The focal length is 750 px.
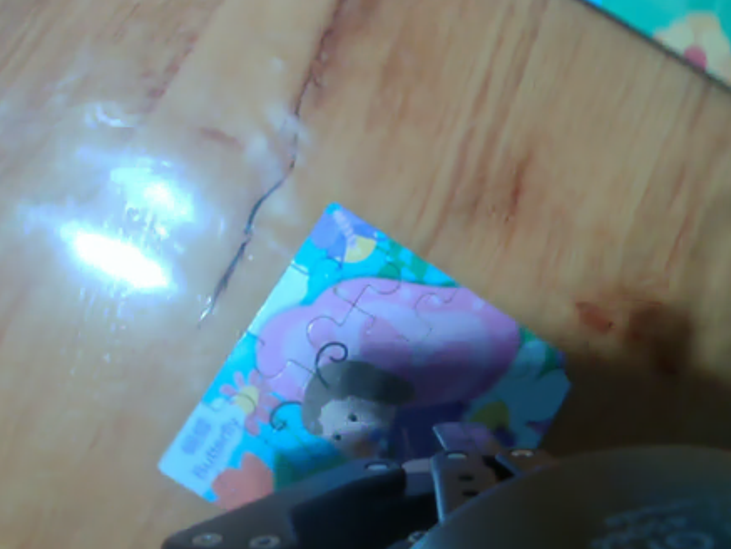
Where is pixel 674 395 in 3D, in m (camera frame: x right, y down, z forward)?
(0.127, 0.050, 0.319)

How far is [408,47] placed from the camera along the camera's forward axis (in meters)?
0.30

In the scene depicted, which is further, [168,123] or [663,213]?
[663,213]

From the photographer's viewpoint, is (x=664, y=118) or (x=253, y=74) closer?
(x=253, y=74)

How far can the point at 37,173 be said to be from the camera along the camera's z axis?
10.92 inches

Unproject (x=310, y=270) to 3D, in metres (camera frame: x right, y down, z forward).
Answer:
(-0.021, -0.002, 0.292)

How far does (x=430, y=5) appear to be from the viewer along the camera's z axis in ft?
0.99

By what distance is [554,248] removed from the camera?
31.1 centimetres

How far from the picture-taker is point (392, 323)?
0.973ft

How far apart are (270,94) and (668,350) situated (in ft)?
0.63

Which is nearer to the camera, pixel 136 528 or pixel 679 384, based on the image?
pixel 136 528

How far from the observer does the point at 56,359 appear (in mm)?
277

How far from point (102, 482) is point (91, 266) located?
0.264 ft

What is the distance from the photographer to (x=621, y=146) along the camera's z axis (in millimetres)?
316

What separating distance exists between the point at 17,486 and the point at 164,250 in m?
0.10

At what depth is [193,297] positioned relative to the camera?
286mm

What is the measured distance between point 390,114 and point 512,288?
85 millimetres

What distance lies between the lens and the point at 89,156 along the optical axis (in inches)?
11.05

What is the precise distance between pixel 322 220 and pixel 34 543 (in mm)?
160

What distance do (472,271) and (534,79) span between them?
8.2 centimetres

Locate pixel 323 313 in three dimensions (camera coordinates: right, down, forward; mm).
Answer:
(-16, 15, 292)
